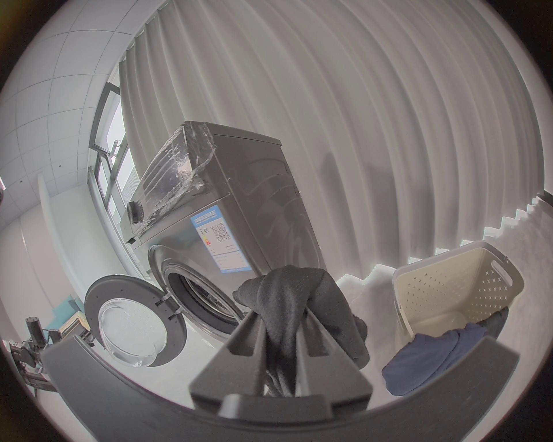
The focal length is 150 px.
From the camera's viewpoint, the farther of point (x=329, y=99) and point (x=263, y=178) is point (x=329, y=99).
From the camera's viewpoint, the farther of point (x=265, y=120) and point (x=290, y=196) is point (x=265, y=120).
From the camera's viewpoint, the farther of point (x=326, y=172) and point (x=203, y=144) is point (x=326, y=172).
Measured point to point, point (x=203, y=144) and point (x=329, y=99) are 65 centimeters apart.
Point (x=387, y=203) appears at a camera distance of 60 centimeters.
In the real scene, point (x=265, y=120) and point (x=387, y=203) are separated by 68 centimeters, point to point.
